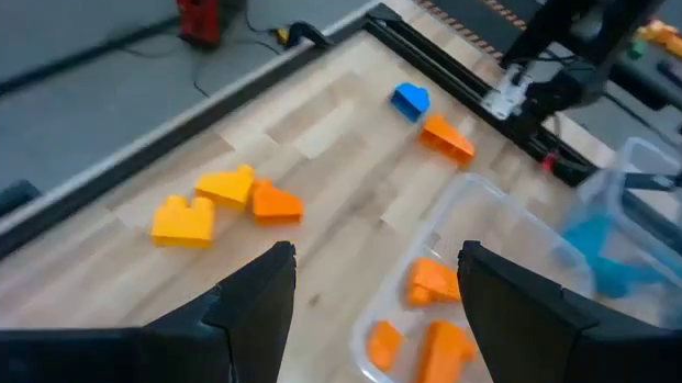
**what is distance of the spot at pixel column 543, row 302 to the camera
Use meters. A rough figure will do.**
Looks like 0.07 meters.

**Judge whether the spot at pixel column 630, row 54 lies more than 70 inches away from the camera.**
No

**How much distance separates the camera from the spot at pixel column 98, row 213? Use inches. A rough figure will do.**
About 17 inches.

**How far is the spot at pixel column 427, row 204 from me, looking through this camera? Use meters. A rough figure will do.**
0.55 meters from the camera.

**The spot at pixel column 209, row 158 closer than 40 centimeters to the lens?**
No

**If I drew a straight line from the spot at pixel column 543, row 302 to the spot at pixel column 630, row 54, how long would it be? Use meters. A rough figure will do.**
Around 1.19 meters, point to point.

